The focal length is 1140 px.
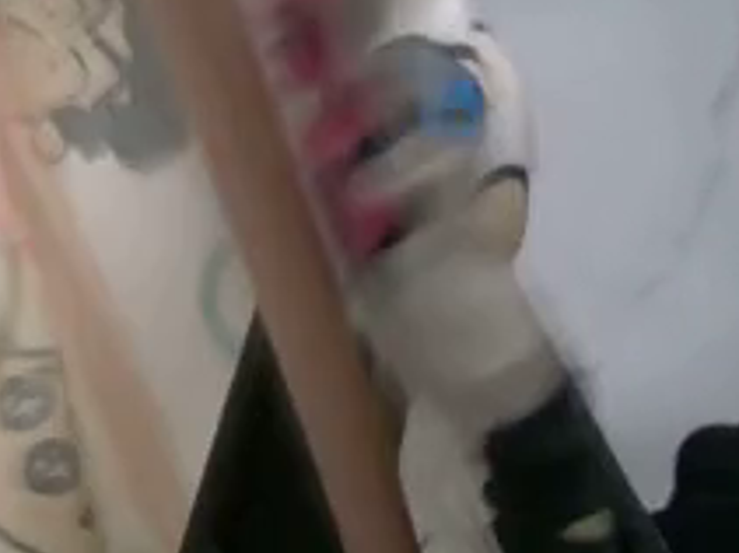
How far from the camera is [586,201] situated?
4.240 feet

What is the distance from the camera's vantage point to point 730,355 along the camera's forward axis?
1336mm

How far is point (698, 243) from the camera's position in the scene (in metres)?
1.350

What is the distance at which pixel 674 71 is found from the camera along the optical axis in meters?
1.392

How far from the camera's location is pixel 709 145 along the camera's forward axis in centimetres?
139.2
